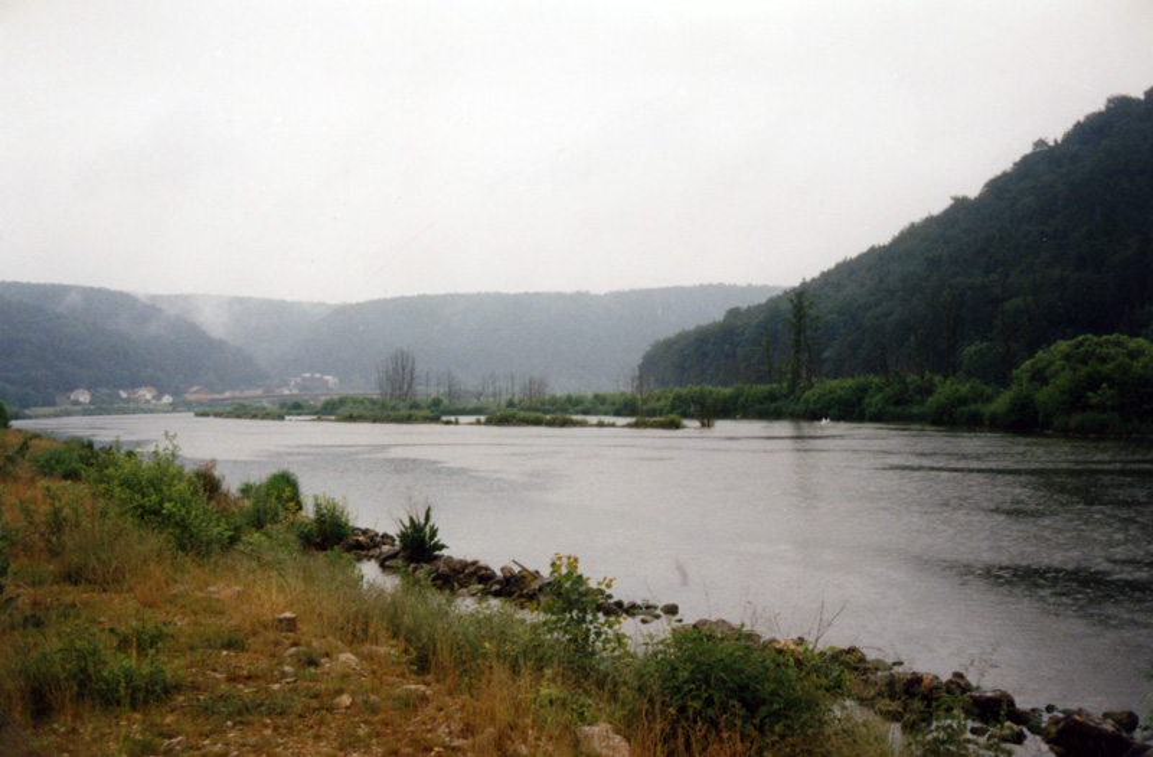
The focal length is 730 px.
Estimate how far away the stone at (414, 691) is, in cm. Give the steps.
Endpoints: (398, 687), (431, 694)
True span ~ 26.0 cm
Apparent span = sqrt((431 - 398)**2 + (694 - 687)**2) = 34 px
Depth = focal length * true span / apparent span = 730 * 26.0 / 34 = 558.2 cm
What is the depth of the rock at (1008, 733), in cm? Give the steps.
Endpoints: (989, 730), (1027, 737)
True span ~ 33.5 cm
Apparent span = sqrt((1027 - 989)**2 + (737 - 730)**2) = 39 px
Depth = focal length * true span / apparent span = 730 * 33.5 / 39 = 627.1 cm
